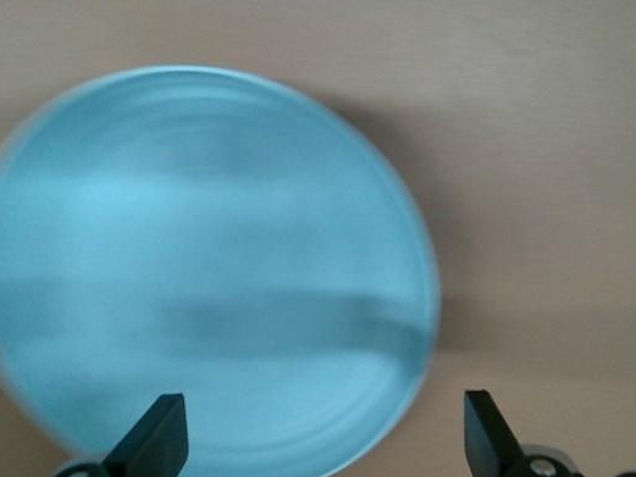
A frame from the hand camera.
**how far is the hand from the blue plate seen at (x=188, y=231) at the finger tips**
103 millimeters

